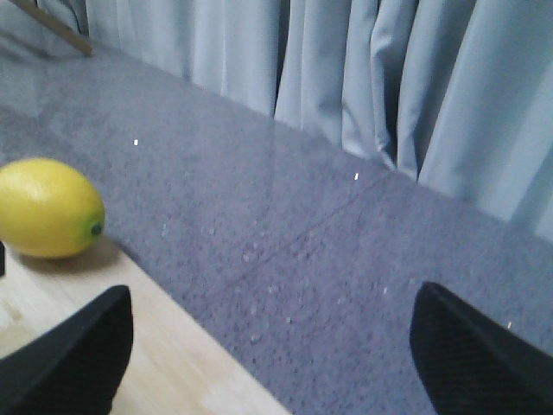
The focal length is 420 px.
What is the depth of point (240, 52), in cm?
61.4
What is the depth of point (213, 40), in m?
0.661
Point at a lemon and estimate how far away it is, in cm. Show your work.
Location: (53, 212)
Edge pixels: (52, 159), (52, 257)
Size in pixels = 257 − 159 = 98 px
Physical size ≈ 6.7 cm
Distance from the camera = focal length × physical size / size in pixels = 420 × 6.7 / 98 = 28.7 cm
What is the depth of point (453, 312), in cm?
9.7
